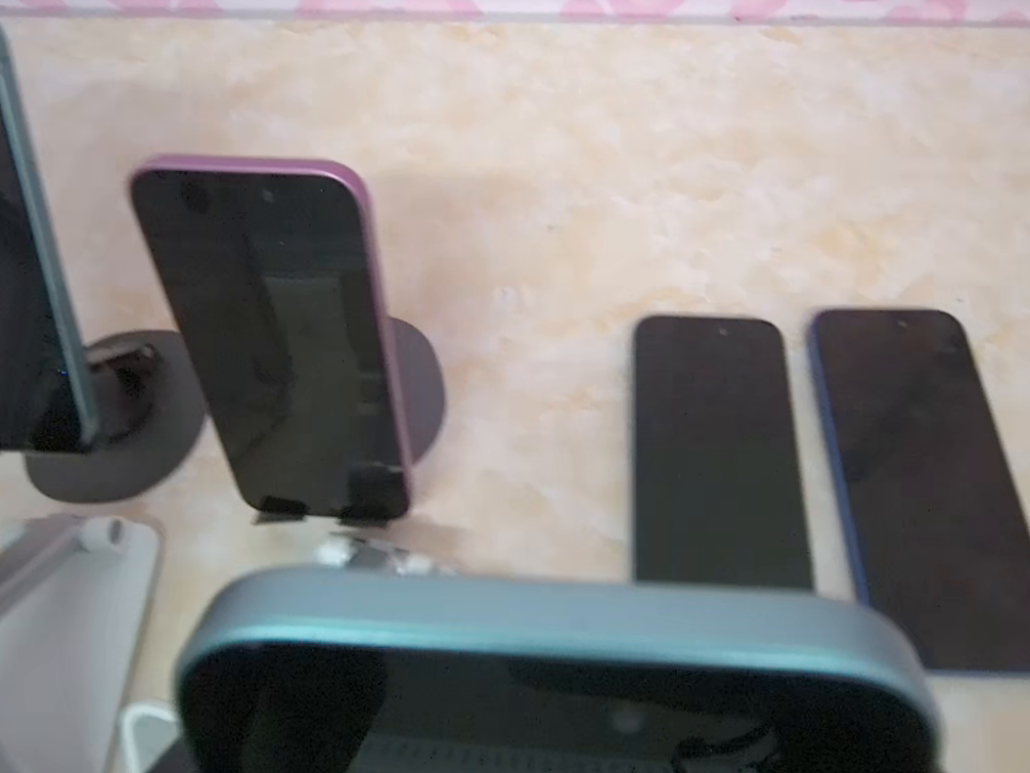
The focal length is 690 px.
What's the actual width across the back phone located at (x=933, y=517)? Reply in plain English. The back phone located at (x=933, y=517) is roughly 0.075m across.
